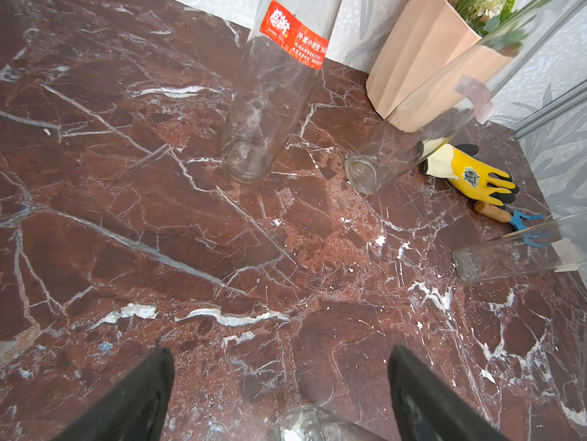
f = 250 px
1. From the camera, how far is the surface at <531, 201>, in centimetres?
That's 64.4 cm.
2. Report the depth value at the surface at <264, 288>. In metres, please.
Approximately 0.297 m.
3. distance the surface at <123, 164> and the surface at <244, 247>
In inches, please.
It comes to 6.7 in.
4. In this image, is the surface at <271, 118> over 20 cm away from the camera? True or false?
true
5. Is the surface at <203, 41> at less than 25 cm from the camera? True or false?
false
